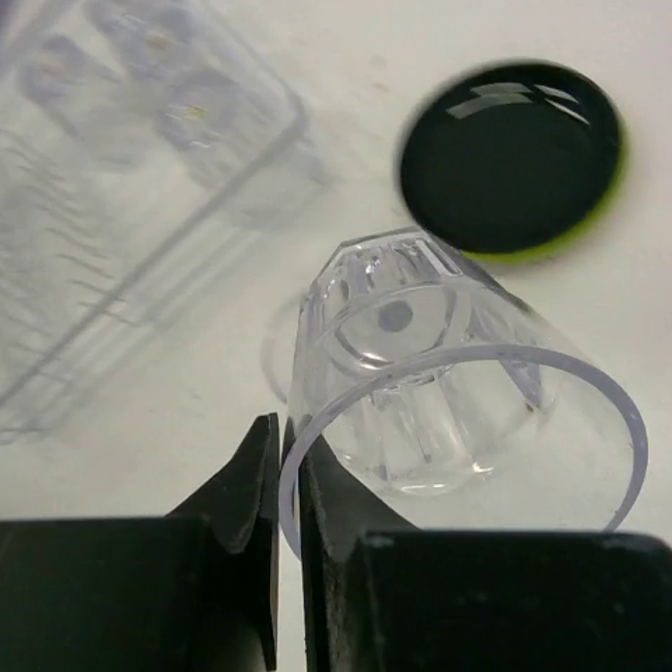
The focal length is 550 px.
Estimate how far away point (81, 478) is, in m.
0.508
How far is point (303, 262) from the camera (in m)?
0.462
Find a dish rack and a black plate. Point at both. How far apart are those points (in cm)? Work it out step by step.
Dish rack: pixel (128, 147), depth ≈ 58.0 cm
Black plate: pixel (510, 161), depth ≈ 38.8 cm
Gap across the image ≈ 33.8 cm
Depth gap = 58.0 − 38.8 = 19.2 cm
Straight-line distance = √(gap across the image² + depth gap²) = √(33.8² + 19.2²) = 38.9 cm
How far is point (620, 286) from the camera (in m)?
0.360
